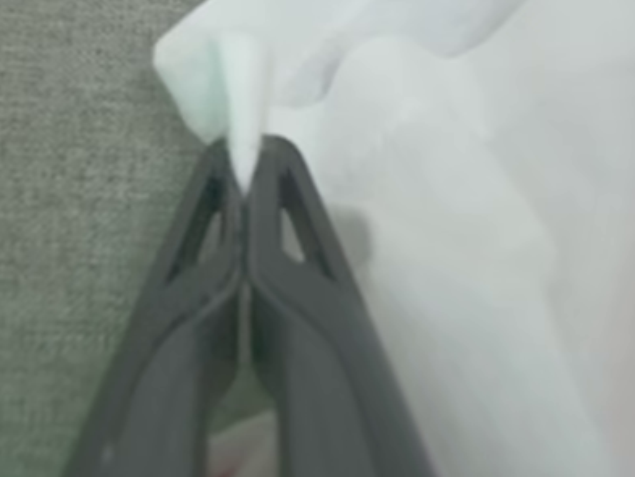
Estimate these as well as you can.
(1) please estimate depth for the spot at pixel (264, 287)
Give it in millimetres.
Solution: ~80 mm.
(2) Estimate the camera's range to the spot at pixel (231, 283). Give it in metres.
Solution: ~0.081 m.
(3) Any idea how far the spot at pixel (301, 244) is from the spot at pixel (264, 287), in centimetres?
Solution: ~1.2 cm.
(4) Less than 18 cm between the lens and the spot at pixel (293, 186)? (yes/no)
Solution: Yes.
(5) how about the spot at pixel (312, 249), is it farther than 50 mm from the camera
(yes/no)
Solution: Yes.
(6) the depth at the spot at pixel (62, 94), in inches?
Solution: ~4.3 in.
